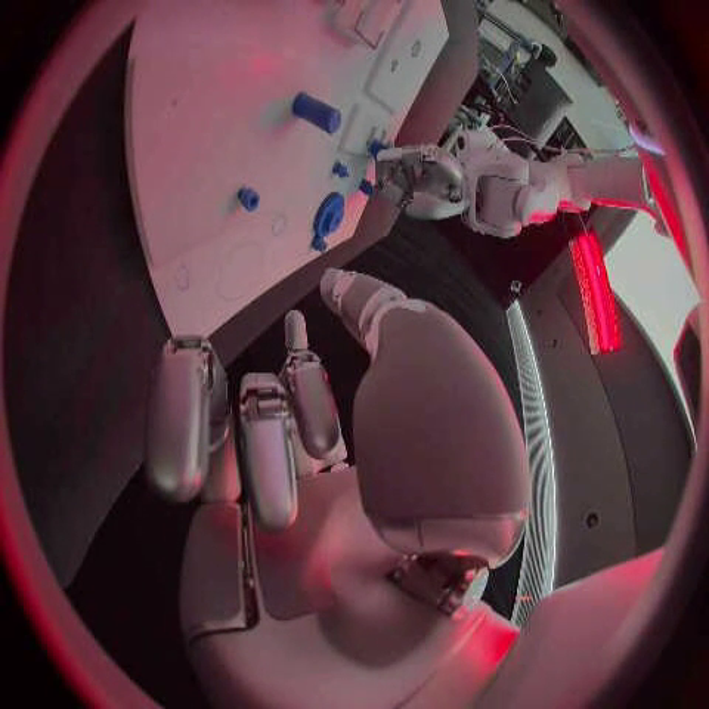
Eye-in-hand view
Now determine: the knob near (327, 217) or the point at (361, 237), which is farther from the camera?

The point at (361, 237)

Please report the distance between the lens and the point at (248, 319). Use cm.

27.5 cm

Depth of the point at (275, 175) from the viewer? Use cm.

14.3 cm

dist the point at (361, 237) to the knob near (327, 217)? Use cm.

27.1 cm

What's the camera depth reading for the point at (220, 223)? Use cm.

12.4 cm

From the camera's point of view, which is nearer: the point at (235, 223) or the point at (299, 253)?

The point at (235, 223)

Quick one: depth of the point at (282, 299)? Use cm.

33.9 cm

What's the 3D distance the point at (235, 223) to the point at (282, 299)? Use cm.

20.0 cm

